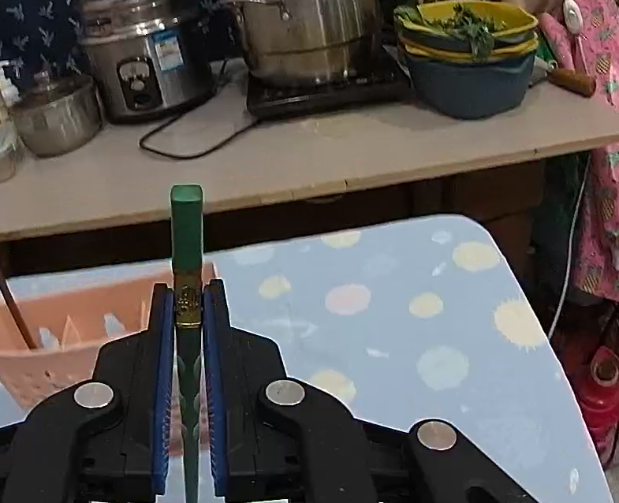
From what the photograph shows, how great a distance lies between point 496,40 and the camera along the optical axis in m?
0.62

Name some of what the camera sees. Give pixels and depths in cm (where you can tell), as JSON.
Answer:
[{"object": "green chopstick", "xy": [187, 247], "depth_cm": 10.8}, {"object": "light blue dotted cloth", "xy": [408, 320], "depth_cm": 47.2}, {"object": "rice cooker", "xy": [143, 60], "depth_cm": 80.4}, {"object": "pink slotted utensil holder", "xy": [61, 344]}, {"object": "counter", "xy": [266, 162], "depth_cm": 70.3}]

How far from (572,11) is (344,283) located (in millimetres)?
631

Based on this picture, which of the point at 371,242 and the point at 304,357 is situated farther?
the point at 371,242

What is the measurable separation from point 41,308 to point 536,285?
104.1 cm

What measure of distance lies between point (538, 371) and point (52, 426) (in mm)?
419

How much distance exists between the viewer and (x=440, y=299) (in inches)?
19.15

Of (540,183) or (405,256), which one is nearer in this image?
(405,256)

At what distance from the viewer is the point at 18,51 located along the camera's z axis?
1043 millimetres

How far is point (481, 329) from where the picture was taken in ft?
1.46

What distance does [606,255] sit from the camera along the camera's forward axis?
0.80 metres

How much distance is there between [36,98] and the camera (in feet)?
2.60

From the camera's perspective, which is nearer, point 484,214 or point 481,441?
point 481,441

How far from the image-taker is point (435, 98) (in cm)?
74.1

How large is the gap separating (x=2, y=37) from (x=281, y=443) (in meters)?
1.35

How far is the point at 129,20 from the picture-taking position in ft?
2.53

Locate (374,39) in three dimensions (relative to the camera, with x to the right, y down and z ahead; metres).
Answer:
(0.127, -0.358, 0.791)

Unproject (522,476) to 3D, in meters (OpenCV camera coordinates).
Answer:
(0.172, 0.174, 0.322)
